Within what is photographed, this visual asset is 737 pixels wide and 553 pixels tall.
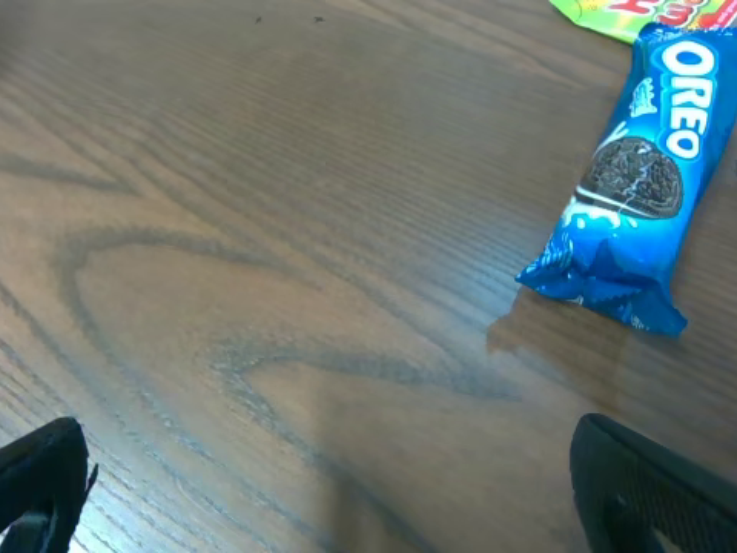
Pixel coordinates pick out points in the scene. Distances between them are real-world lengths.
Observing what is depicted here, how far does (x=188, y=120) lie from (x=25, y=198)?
91 mm

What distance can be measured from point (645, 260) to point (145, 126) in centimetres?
24.1

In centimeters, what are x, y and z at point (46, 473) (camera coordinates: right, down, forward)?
(-5.4, 3.3, 7.8)

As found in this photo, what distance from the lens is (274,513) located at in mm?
169

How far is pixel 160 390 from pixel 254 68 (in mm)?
192

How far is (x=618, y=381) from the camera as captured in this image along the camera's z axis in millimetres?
199

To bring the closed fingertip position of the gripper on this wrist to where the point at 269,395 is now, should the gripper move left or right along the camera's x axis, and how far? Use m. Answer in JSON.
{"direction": "left", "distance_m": 0.029}

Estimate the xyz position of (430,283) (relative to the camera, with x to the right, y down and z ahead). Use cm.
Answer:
(2.6, 0.3, 21.7)

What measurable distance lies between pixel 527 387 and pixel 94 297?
18.3 cm

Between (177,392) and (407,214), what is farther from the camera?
(407,214)

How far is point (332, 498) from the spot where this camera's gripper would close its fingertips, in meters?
0.09

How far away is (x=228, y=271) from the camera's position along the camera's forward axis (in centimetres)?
21.6

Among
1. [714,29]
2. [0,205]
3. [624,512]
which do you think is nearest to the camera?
[624,512]

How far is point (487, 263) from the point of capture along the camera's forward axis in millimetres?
223

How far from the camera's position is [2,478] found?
68 millimetres

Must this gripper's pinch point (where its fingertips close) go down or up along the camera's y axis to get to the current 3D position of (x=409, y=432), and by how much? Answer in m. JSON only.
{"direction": "down", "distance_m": 0.023}

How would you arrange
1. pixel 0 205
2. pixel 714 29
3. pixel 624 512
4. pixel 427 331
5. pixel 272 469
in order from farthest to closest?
pixel 714 29 > pixel 0 205 > pixel 427 331 > pixel 272 469 > pixel 624 512

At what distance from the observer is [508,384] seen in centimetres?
19.6

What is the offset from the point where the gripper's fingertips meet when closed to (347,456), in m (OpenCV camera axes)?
(0.002, 0.031, 0.085)

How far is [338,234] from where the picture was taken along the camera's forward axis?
0.747ft

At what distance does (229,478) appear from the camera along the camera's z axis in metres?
0.17

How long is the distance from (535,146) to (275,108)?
0.14m

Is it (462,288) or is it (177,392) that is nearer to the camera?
(177,392)

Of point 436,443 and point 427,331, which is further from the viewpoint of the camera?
point 427,331

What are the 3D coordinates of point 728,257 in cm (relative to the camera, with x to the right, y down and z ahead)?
(15.5, -0.8, 22.9)

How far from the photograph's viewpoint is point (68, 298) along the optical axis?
0.21 metres

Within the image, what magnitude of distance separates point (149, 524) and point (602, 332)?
185mm
